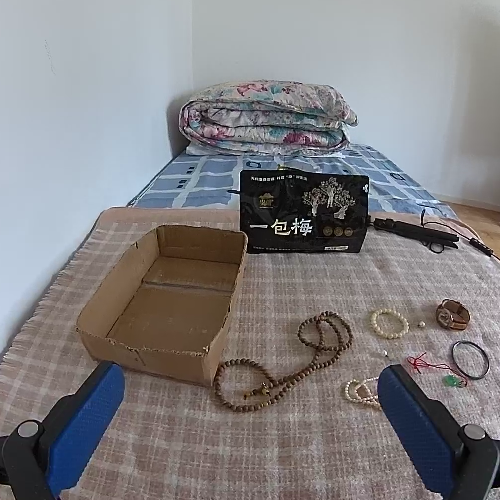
1. Find the distance between the empty cardboard box @ <167, 292> and the black snack bag @ <304, 213>. A rough figure will do.
It comes to 27 centimetres.
2. So how far away from us is the empty cardboard box @ <167, 292> in this picture? A rough figure will do.
Close to 45 centimetres.
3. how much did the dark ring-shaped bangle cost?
Can't tell its price from the photo.
4. hey which is further back, the brown watch @ <452, 313> or the green pendant @ <454, 381>
The brown watch.
5. Tell me if the black snack bag @ <304, 213> would slide into a 28 centimetres opening without touching the sides.
Yes
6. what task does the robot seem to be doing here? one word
Tidying
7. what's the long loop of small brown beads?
It looks like a beaded necklace or string of prayer beads.
